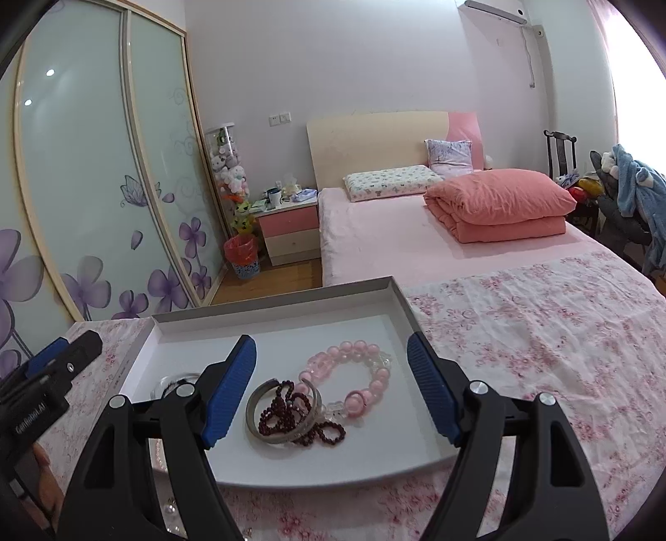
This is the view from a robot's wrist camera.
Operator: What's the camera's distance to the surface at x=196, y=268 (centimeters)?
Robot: Somewhere near 161.2cm.
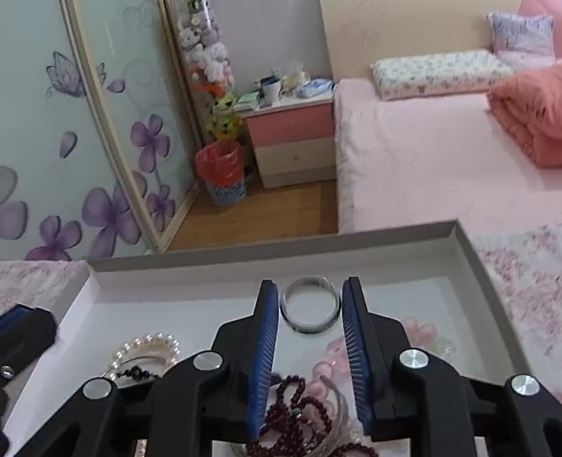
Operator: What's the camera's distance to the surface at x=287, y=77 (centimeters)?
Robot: Somewhere near 185.9cm.
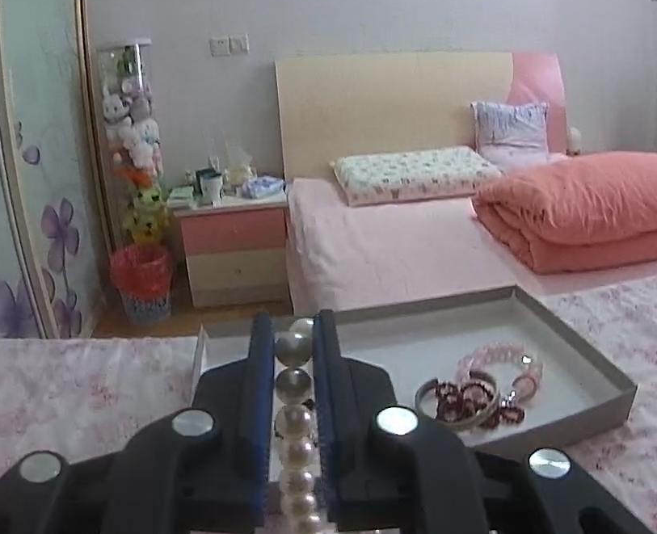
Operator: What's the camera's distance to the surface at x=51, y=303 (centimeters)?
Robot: Somewhere near 154.1cm.
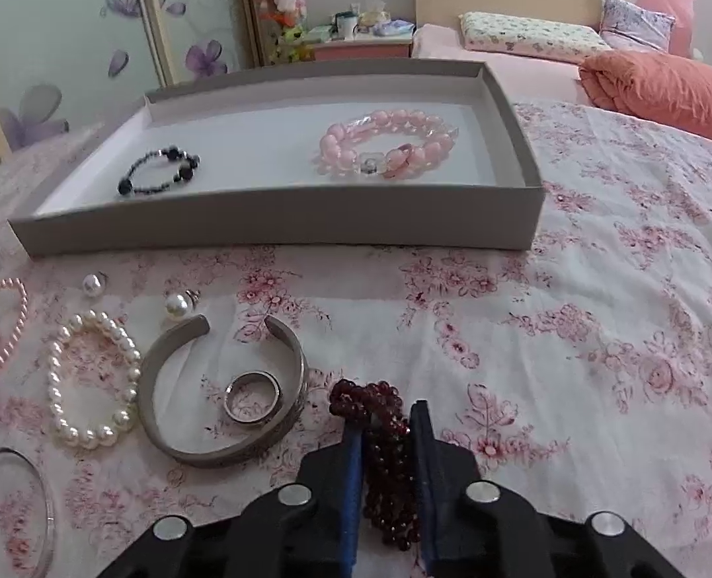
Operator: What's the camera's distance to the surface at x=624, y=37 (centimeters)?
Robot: Somewhere near 134.6cm.
